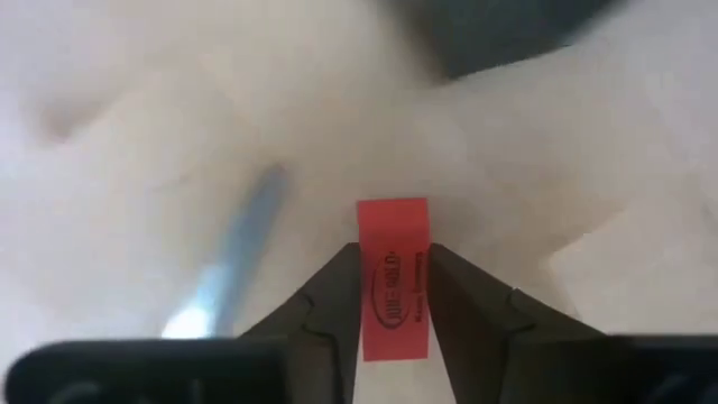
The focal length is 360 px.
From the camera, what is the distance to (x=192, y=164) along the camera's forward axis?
0.319 ft

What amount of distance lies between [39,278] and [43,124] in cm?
4.6

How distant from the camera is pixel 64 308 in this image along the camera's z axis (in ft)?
0.358

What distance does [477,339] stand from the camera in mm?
66

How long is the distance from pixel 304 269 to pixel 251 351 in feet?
0.234

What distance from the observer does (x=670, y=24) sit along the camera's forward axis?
0.087 meters

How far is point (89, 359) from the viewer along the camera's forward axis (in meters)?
0.035

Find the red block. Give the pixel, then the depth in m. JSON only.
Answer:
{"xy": [392, 278], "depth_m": 0.098}

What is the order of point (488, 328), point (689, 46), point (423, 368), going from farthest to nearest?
point (423, 368) → point (689, 46) → point (488, 328)

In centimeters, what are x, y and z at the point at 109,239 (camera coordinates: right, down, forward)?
(-7.1, 1.1, 10.3)

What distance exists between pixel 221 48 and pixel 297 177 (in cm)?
3.7

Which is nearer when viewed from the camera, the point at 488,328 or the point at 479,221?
the point at 488,328

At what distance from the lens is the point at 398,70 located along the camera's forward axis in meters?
0.090

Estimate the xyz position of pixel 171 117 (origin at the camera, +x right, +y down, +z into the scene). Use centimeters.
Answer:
(-4.8, -2.2, 9.4)

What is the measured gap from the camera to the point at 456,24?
0.087 m

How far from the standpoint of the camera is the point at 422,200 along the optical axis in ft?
0.322

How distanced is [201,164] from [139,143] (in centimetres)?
1.7

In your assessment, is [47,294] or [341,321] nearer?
[341,321]
